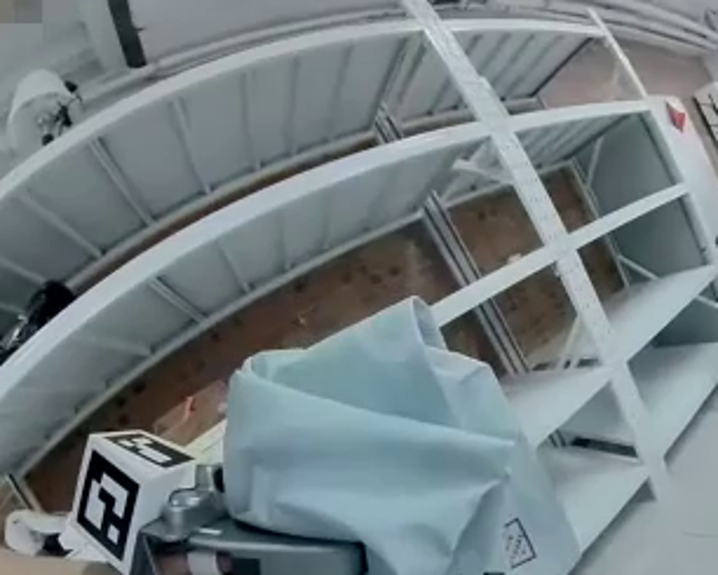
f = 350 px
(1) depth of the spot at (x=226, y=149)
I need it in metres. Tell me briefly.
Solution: That's 1.27m.
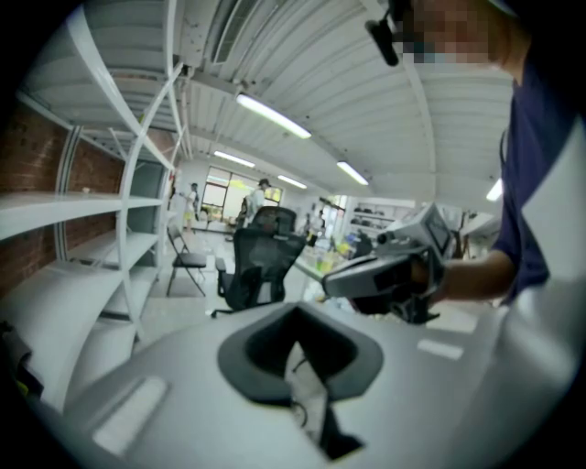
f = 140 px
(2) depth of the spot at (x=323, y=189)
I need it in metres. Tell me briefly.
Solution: That's 4.82m.
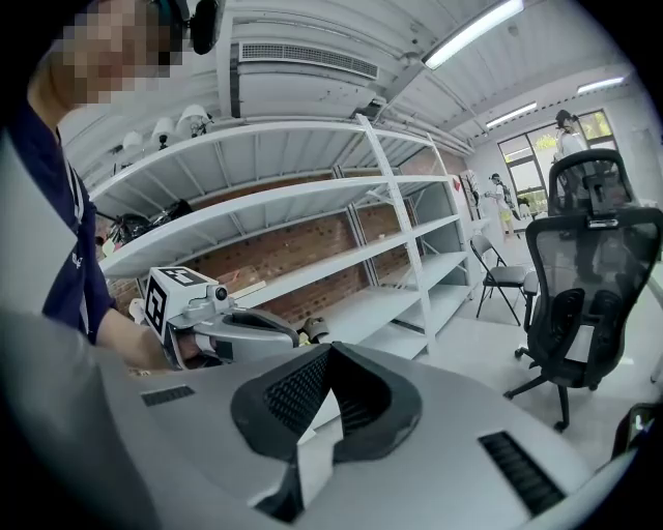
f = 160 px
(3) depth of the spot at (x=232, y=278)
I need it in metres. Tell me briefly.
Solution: That's 0.63m.
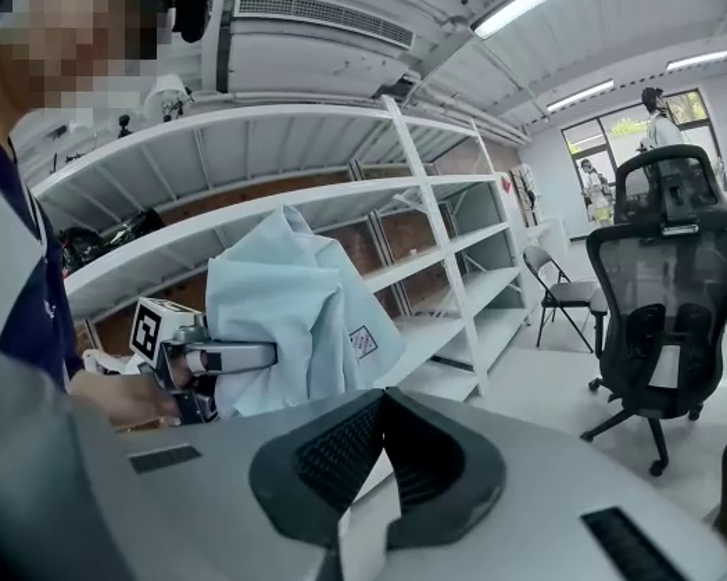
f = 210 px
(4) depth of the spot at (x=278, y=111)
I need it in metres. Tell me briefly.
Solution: That's 0.67m.
